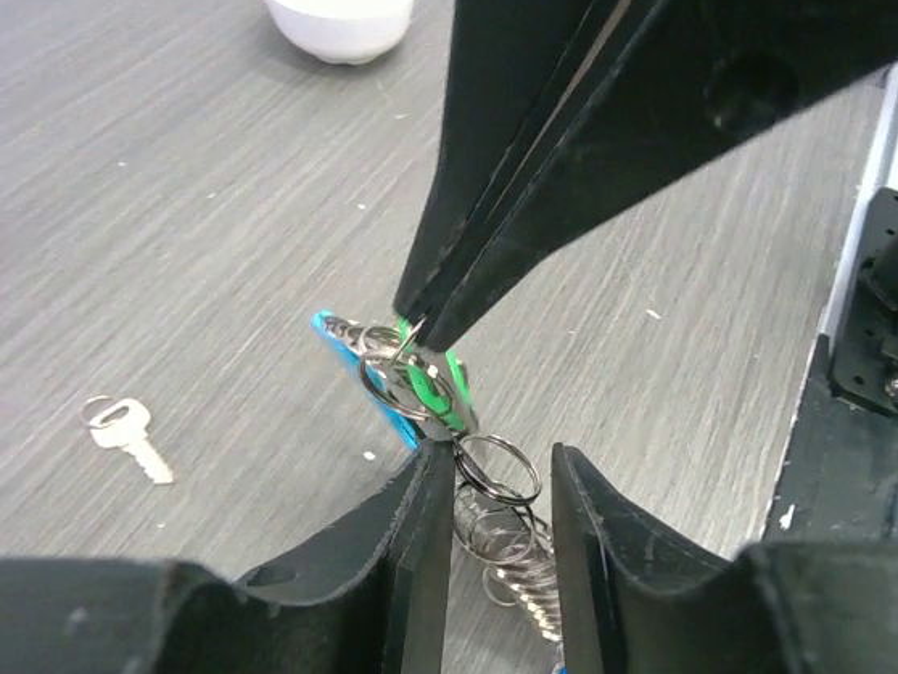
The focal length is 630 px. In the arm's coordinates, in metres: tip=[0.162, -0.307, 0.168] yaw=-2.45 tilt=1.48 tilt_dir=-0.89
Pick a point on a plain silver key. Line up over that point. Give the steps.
Plain silver key: pixel (127, 435)
Spot straight below the gripper: (502, 458)
Error right in the image ≈ -0.167 m
Error up in the image ≈ 0.079 m
Image right, in the arm's axes = (cos(yaw), sin(yaw)) = (cos(-2.45), sin(-2.45)) = (-0.770, -0.638)
Image up, in the arm's axes = (-sin(yaw), cos(yaw)) = (0.638, -0.770)
Move = error right · image right + error up · image up = -0.167 · (-0.770, -0.638) + 0.079 · (0.638, -0.770) = (0.179, 0.046) m
New position = tip + move = (0.162, -0.307) + (0.179, 0.046) = (0.341, -0.261) m
Distance to move = √(0.179² + 0.046²) = 0.185 m
Lined up already (within 0.02 m)? 0.185 ≥ 0.02, so no
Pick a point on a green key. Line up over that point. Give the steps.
Green key: pixel (427, 388)
Spot straight below the gripper: (502, 458)
Error right in the image ≈ -0.018 m
Error up in the image ≈ 0.014 m
Image right, in the arm's axes = (cos(yaw), sin(yaw)) = (cos(-2.45), sin(-2.45)) = (-0.770, -0.638)
Image up, in the arm's axes = (-sin(yaw), cos(yaw)) = (0.638, -0.770)
Move = error right · image right + error up · image up = -0.018 · (-0.770, -0.638) + 0.014 · (0.638, -0.770) = (0.023, 0.001) m
New position = tip + move = (0.162, -0.307) + (0.023, 0.001) = (0.185, -0.306) m
Distance to move = √(0.023² + 0.001²) = 0.023 m
Lined up already (within 0.02 m)? 0.023 ≥ 0.02, so no
